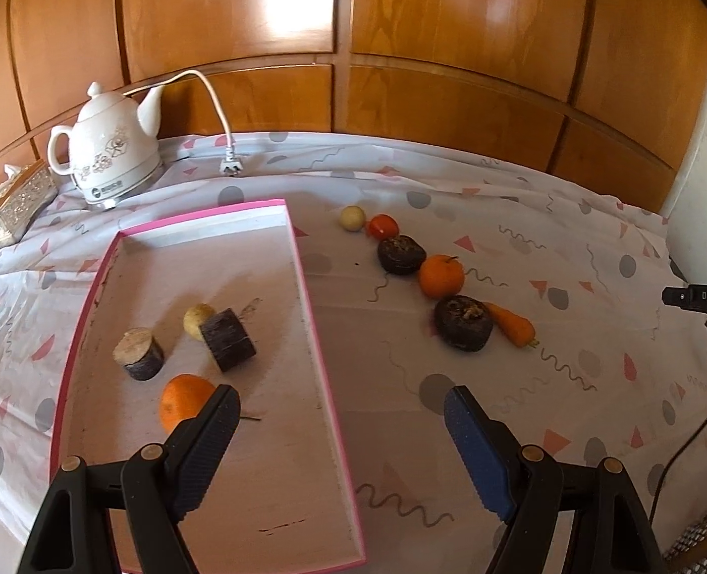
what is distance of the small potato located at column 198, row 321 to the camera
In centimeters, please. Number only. 19.2
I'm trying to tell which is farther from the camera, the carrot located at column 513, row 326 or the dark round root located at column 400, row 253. dark round root
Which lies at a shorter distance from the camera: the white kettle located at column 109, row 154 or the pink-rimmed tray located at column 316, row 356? pink-rimmed tray
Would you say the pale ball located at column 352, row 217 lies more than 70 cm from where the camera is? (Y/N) N
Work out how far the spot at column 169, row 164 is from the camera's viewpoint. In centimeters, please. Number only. 42.8
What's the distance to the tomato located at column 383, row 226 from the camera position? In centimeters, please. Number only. 29.4
